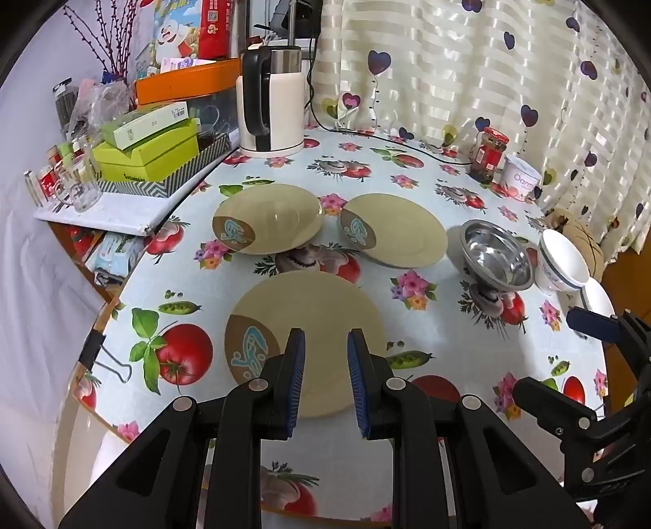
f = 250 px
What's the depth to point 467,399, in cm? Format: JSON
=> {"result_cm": 6.3}
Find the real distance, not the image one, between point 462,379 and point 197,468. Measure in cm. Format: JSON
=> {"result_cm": 24.4}
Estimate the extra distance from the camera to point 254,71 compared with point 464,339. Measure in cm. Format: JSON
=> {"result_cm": 4.9}
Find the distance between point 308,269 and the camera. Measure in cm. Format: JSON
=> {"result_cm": 28.6}
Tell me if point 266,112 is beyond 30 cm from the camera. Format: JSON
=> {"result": true}
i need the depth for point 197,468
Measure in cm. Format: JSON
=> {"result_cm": 4.7}
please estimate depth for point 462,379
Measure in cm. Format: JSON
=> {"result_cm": 20.9}
